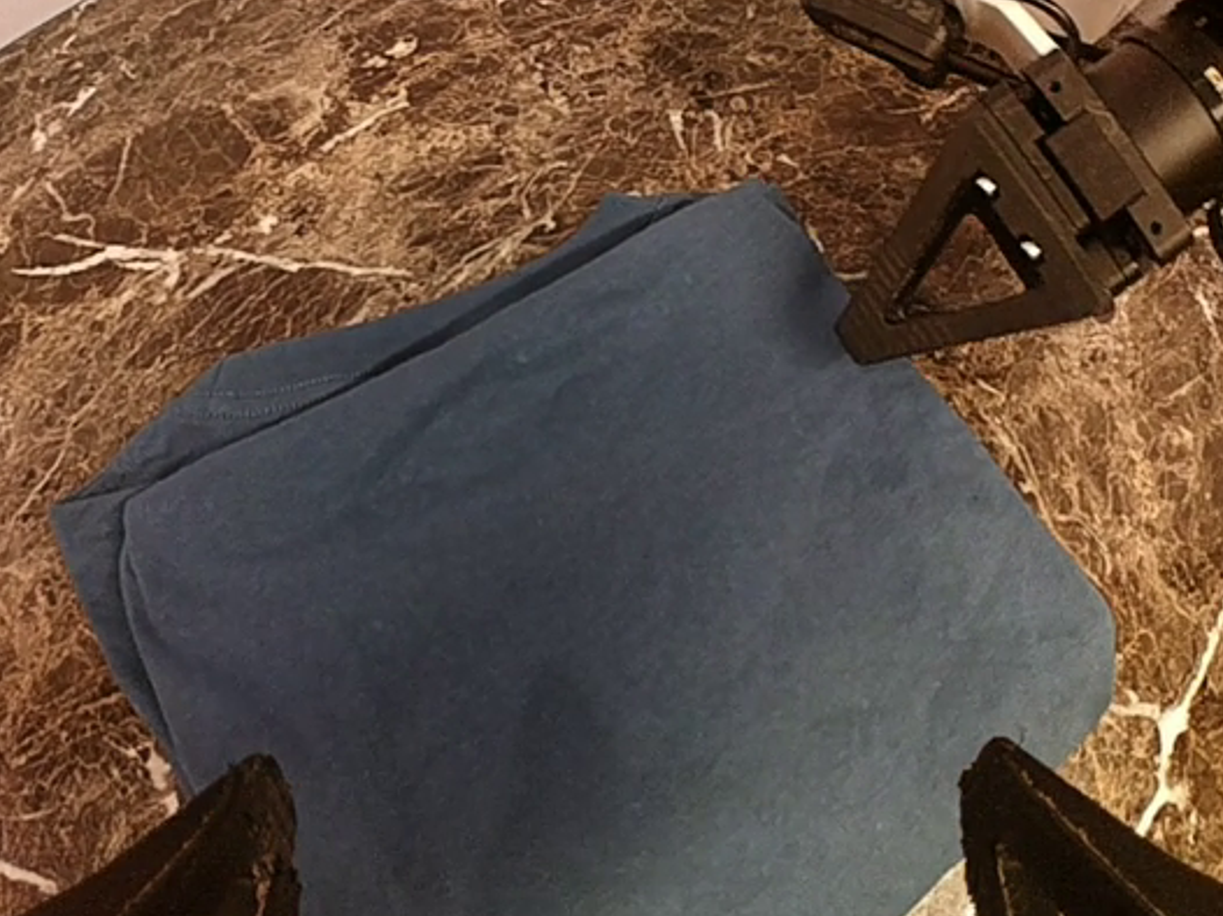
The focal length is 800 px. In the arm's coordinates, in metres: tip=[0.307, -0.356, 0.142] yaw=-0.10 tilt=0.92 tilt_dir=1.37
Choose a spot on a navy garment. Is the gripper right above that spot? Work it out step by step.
Navy garment: pixel (624, 612)
Where the gripper would land: (575, 793)
Offset right in the image ≈ 0.014 m
Offset up in the image ≈ 0.051 m
Image right, in the arm's axes = (cos(yaw), sin(yaw)) = (cos(-0.10), sin(-0.10)) = (0.995, -0.100)
Image up, in the arm's axes = (-sin(yaw), cos(yaw)) = (0.100, 0.995)
Move = offset right × image right + offset up × image up = 0.014 × (0.995, -0.100) + 0.051 × (0.100, 0.995) = (0.019, 0.049) m
New position = tip + move = (0.307, -0.356) + (0.019, 0.049) = (0.326, -0.307) m
Distance to move = √(0.019² + 0.049²) = 0.053 m
Lined up (within 0.02 m)? 0.053 ≥ 0.02, so no
